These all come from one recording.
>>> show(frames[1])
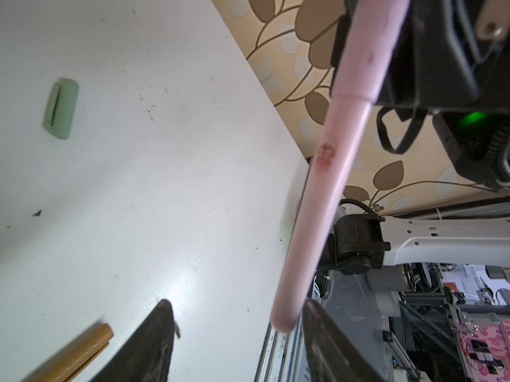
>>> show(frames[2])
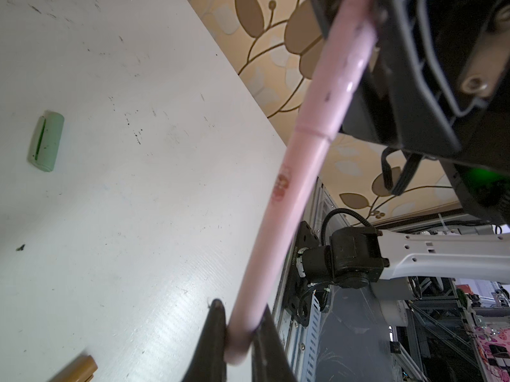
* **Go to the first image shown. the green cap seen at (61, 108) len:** 5.8 cm.
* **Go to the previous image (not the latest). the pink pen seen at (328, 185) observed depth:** 6.7 cm.
